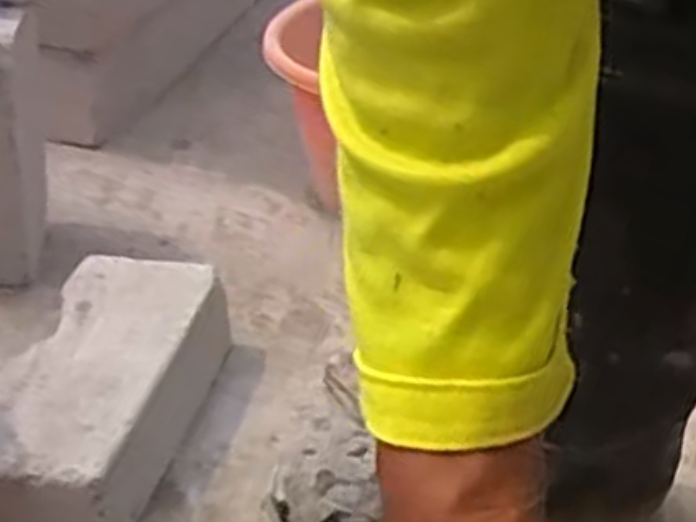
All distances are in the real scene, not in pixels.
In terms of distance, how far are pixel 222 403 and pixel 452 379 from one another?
451 mm

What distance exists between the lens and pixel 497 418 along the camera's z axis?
29.4cm

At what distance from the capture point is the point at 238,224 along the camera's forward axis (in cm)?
90.6

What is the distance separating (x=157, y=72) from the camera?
1.08 m

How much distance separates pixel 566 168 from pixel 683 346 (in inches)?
10.64

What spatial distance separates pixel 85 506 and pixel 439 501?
350 millimetres

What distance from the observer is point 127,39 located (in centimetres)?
102.5

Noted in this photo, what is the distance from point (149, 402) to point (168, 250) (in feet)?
0.84

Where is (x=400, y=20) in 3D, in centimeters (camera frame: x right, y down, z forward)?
(1.4, -6.4, 27.0)

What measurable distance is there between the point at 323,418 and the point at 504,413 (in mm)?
435

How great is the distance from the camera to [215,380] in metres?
0.73

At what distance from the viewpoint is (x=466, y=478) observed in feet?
0.97

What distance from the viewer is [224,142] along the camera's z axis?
1006 mm

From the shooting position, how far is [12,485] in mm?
599

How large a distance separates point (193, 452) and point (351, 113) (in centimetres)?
43.7

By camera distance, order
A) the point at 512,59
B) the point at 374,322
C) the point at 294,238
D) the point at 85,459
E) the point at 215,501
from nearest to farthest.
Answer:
the point at 512,59 < the point at 374,322 < the point at 85,459 < the point at 215,501 < the point at 294,238

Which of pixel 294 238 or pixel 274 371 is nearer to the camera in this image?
pixel 274 371

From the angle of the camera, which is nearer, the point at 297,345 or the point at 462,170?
the point at 462,170

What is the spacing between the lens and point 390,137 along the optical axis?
0.29 metres

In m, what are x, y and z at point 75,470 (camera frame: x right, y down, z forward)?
(-0.142, 0.109, 0.595)

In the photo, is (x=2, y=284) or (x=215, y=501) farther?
(x=2, y=284)

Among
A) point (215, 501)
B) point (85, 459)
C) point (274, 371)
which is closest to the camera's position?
point (85, 459)

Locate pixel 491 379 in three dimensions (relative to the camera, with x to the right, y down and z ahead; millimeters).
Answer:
(41, 33, 294)
